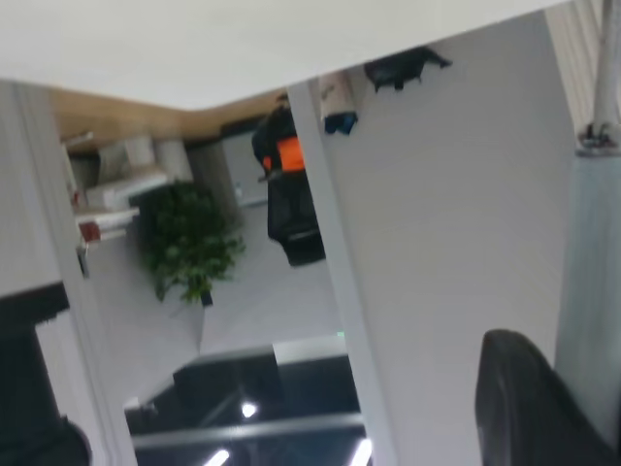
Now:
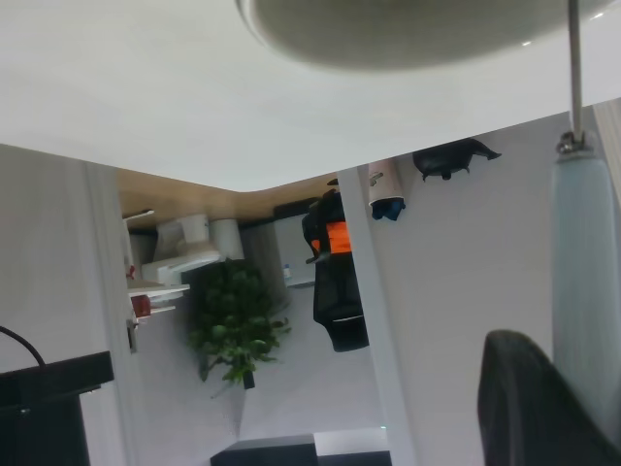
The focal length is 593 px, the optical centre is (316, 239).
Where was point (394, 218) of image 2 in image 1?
[347, 133]
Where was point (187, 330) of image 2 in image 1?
[140, 254]
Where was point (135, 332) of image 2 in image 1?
[86, 258]
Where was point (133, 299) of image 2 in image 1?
[81, 226]
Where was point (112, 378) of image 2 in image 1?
[67, 305]
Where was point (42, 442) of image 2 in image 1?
[1, 377]
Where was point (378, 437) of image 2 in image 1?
[337, 343]
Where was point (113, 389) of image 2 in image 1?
[69, 317]
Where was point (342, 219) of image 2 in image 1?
[293, 136]
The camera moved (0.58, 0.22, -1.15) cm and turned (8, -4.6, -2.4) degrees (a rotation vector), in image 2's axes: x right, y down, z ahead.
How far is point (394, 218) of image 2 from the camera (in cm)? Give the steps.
Match in image 1: (347, 133)
Lens distortion: small
Without the rotation = (347, 133) rotated by (-8, 4.6, 2.4) degrees = (397, 219)
Disparity in x = 397 − 394 = 3 px, too small to triangulate
Depth by eye ≈ 153.2 cm
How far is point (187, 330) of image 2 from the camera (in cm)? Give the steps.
Match in image 1: (140, 254)
Lens distortion: small
Without the rotation = (140, 254) rotated by (-8, 4.6, 2.4) degrees = (187, 330)
Disparity in x = 187 − 187 = 0 px, too small to triangulate
Depth by eye ≈ 504.2 cm
